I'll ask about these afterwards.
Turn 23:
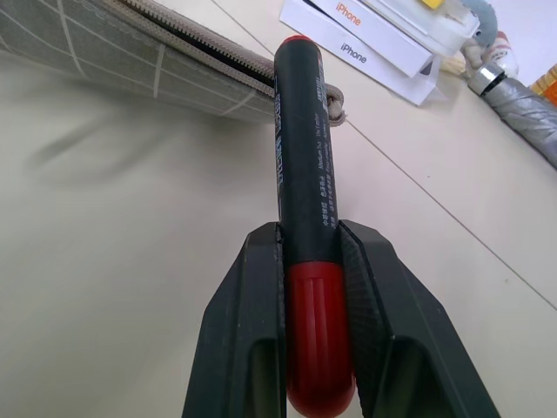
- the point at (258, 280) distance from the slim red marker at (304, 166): 4.2 cm
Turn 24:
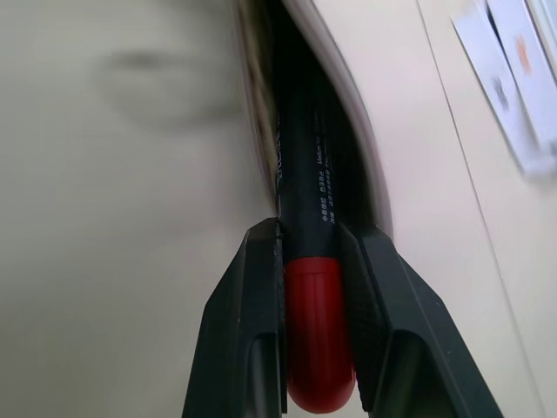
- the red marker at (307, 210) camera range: 9.3 cm
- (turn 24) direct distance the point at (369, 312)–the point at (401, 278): 1.0 cm
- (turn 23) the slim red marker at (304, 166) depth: 9.8 cm
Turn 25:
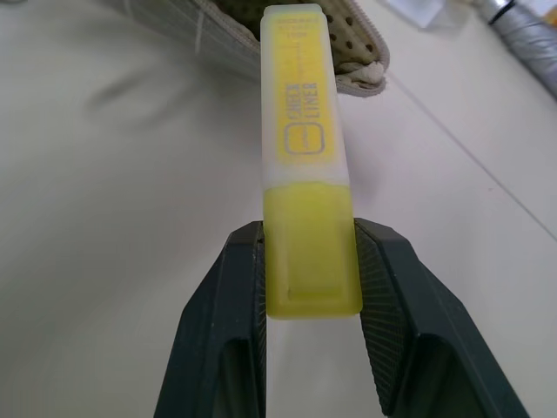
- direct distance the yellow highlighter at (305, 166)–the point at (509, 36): 48.6 cm
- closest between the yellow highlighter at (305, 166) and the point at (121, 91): the yellow highlighter at (305, 166)
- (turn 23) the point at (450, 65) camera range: 44.0 cm
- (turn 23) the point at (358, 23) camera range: 32.6 cm
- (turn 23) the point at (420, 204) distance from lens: 28.2 cm
